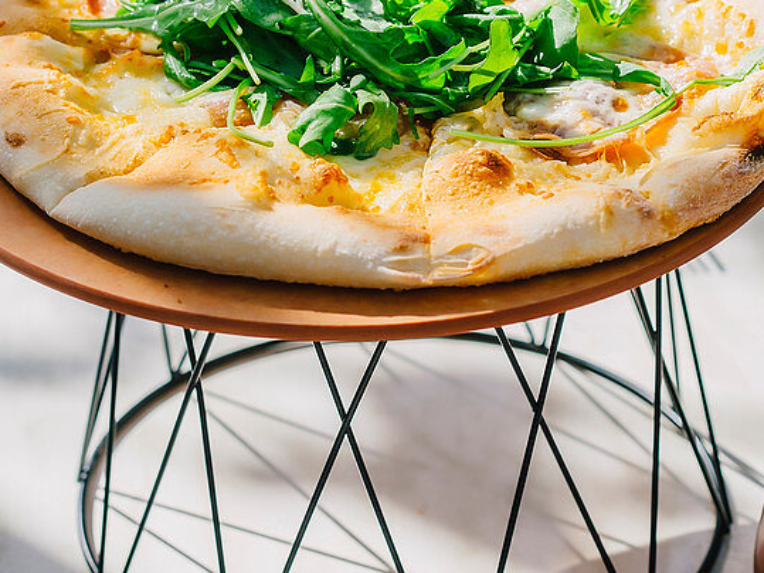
How far away does the pizza at (366, 60) sit from the point where this was shot? Tell me briefly.
Roughly 773 mm from the viewpoint.
Let me know the depth of the black wire stand. Tell me briefly.
About 843 mm.
Depth-wise, which is further back, the surface at (459, 521) or the surface at (611, 270)? Answer in a sentence.
The surface at (459, 521), it's more distant.
Not the pixel distance, the real one: how far is the black wire stand at (383, 556) from the pizza at (366, 60)? Tell me briefly.
Straight line: 199 mm.
